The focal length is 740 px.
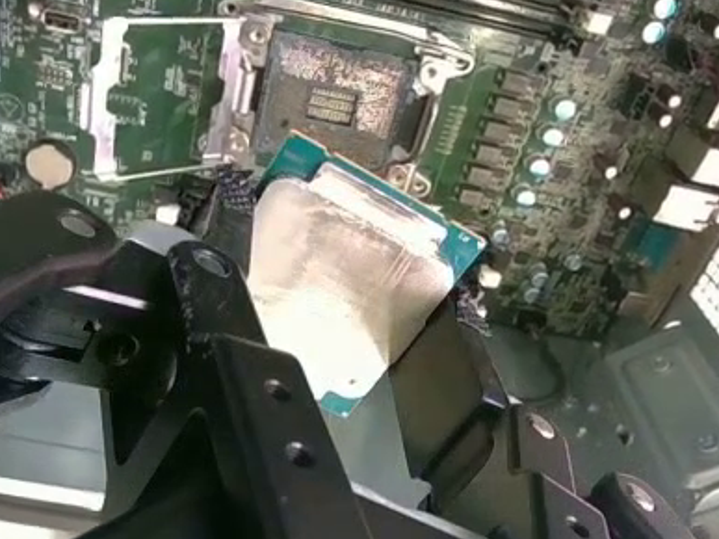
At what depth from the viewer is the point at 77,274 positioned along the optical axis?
95 mm

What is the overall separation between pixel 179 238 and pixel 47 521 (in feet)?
0.475

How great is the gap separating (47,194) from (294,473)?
0.057m

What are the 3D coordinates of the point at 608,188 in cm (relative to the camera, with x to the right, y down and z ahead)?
(10.8, -3.5, 33.7)

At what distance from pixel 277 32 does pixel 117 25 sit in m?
0.067

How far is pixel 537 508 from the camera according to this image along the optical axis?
0.307 feet

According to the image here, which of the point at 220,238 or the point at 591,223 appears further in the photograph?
the point at 591,223

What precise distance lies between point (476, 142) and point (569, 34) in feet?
0.176

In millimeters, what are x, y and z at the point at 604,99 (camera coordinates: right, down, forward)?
(99, -69, 315)

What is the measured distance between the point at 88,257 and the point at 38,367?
0.054 feet

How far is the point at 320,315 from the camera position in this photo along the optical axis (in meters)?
0.148

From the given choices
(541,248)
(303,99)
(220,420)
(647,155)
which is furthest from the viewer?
(541,248)

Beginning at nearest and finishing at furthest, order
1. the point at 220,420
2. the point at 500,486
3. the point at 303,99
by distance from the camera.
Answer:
the point at 220,420
the point at 500,486
the point at 303,99

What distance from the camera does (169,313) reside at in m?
0.103

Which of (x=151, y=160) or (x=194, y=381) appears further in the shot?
(x=151, y=160)

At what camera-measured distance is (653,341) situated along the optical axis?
32.1 cm

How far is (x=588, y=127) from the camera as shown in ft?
1.054

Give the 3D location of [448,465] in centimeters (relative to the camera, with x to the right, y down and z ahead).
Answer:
(1.5, 3.3, 12.5)

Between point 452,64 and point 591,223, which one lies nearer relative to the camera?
point 452,64

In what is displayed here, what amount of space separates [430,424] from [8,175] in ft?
0.827

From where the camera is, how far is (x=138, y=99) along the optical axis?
0.992 ft

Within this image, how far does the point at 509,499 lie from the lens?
0.332ft

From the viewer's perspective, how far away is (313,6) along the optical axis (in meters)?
0.286
